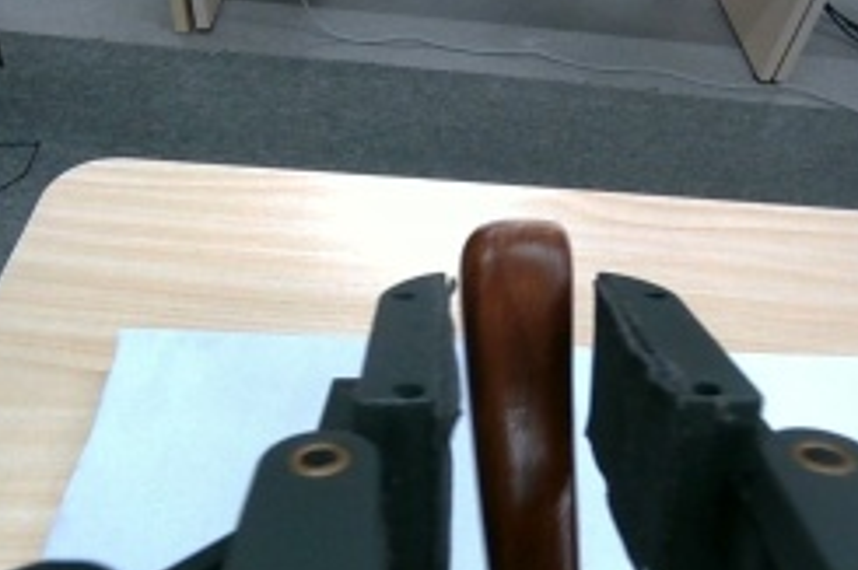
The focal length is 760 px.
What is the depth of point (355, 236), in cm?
28.8
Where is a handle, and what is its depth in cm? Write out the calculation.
Pixel: (516, 257)
Opposite edges: (478, 463), (572, 460)
Apparent span = sqrt((572 - 478)^2 + (463 - 460)^2) = 94 px
True span: about 1.1 cm
Depth = focal length * true span / apparent span = 760 * 1.1 / 94 = 8.9 cm
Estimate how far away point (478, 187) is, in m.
0.314
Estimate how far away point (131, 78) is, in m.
1.370
